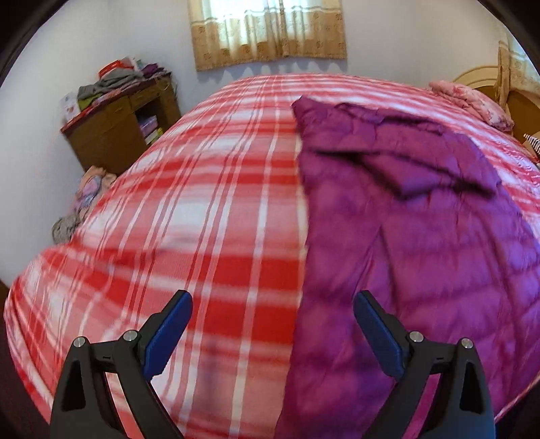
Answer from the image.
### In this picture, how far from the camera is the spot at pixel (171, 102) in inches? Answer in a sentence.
Seen from the camera, the spot at pixel (171, 102) lies at a depth of 65.5 in.

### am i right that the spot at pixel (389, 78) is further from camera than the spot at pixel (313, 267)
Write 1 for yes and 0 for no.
1

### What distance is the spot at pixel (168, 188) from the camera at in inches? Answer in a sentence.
The camera is separated from the spot at pixel (168, 188) by 9.7 in.

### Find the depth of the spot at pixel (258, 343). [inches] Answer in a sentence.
The spot at pixel (258, 343) has a depth from the camera of 5.1 in.

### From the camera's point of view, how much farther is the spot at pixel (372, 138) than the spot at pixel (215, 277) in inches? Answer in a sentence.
Seen from the camera, the spot at pixel (372, 138) lies further off than the spot at pixel (215, 277) by about 3.4 in.

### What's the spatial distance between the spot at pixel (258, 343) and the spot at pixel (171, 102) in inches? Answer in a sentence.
The segment joining the spot at pixel (258, 343) and the spot at pixel (171, 102) has a length of 91.8 in.

